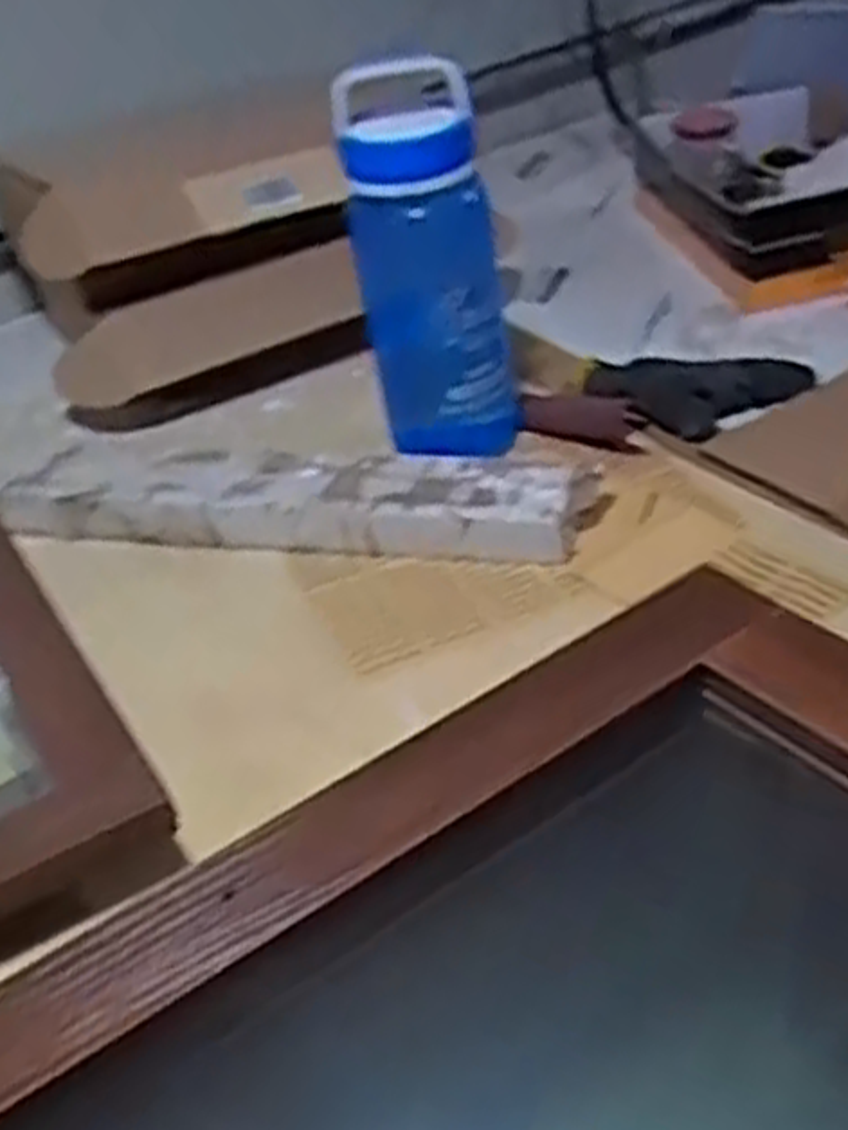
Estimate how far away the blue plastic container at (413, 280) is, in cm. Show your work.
Endpoints: (393, 59), (458, 457)
True size ≈ 29.3 cm
Apparent size = √((458 - 393)² + (457 - 59)²) = 403 px
Focal length ≈ 1280 px
Depth = focal length · true size / apparent size = 1280 · 29.3 / 403 = 93.1 cm
